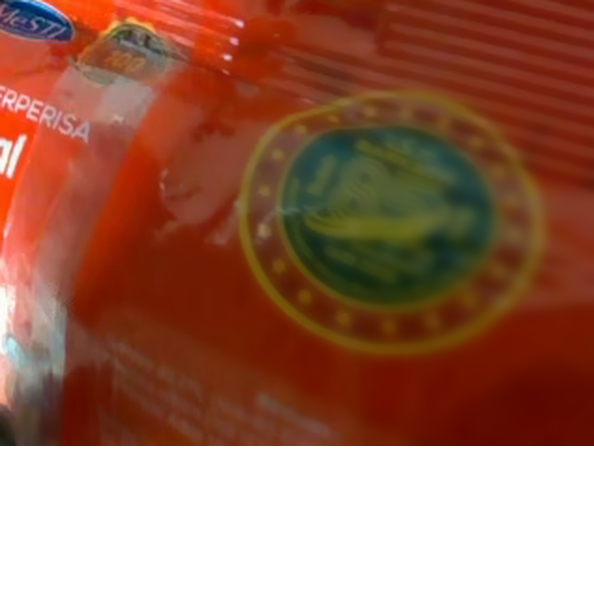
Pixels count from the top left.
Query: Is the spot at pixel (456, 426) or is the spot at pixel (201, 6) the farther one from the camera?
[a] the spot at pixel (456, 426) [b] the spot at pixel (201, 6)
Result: b
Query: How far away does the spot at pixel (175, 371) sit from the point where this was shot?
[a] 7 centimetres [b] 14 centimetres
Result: a
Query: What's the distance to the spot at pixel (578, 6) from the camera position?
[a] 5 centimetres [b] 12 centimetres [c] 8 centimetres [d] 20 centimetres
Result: c
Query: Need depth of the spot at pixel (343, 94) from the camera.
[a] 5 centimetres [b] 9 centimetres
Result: b
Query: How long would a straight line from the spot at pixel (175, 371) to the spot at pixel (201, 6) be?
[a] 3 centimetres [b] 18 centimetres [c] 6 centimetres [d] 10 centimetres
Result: c
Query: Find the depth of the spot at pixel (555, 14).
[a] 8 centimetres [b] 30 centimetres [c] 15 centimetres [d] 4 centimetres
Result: a
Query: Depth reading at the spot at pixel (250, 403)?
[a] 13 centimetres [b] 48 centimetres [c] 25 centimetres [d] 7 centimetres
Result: d
